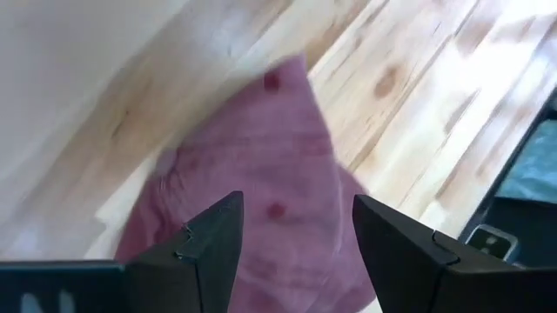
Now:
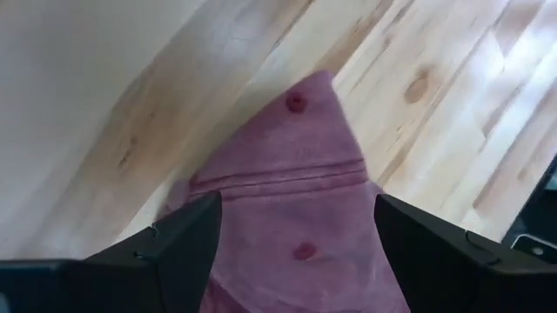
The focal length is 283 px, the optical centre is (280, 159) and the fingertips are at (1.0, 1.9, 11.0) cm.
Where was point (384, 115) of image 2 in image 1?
[355, 107]
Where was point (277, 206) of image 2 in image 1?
[254, 171]
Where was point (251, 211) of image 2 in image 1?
[231, 174]
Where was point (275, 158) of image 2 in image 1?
[253, 130]
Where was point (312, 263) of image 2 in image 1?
[282, 221]
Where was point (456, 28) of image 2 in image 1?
[421, 33]
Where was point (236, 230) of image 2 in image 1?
[217, 190]
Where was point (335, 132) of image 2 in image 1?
[306, 109]
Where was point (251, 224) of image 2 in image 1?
[228, 184]
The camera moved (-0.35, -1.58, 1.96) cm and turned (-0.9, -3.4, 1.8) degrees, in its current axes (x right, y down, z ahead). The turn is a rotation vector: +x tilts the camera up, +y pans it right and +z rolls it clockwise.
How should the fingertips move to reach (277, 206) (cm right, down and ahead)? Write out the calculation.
Same point in image 1: (254, 171)
Lens distortion: small
With the camera's turn undone = (254, 171) rotated by (0.9, 3.4, -1.8) degrees = (271, 167)
Disparity in y = 167 - 206 = -39 px
Pixels from centre = 167 - 159 = 8 px
Depth = (focal length * move down - pixels from centre * move ahead) / disparity = (283 * (-1.58) - 8 * 1.96) / (-39) = (-447.14 - 15.68) / (-39) = -462.82 / (-39) = 11.9 cm
Right of the camera = (x - centre x) * depth / focal length = (277 - 280) * 11.9 / 283 = -0.1 cm
Down from the camera = (y - centre y) * depth / focal length = (206 - 159) * 11.9 / 283 = 2.0 cm
From the fingertips = (right, down, depth) - fingertips = (-0.1, 2.0, 11.9) - (1.0, 1.9, 11.0) = (-1.1, 0.1, 0.9) cm
Between the fingers? maybe
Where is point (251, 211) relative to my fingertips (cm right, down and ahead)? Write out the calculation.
Same point in image 1: (231, 174)
Lens distortion: small
With the camera's turn undone = (231, 174) rotated by (0.9, 3.4, -1.8) degrees = (249, 171)
Disparity in y = 171 - 211 = -40 px
Pixels from centre = 171 - 159 = 12 px
Depth = (focal length * move down - pixels from centre * move ahead) / disparity = (283 * (-1.58) - 12 * 1.96) / (-40) = (-447.14 - 23.52) / (-40) = -470.66 / (-40) = 11.8 cm
Right of the camera = (x - centre x) * depth / focal length = (251 - 280) * 11.8 / 283 = -1.2 cm
Down from the camera = (y - centre y) * depth / focal length = (211 - 159) * 11.8 / 283 = 2.2 cm
From the fingertips = (right, down, depth) - fingertips = (-1.2, 2.2, 11.8) - (1.0, 1.9, 11.0) = (-2.2, 0.3, 0.8) cm
Between the fingers? maybe
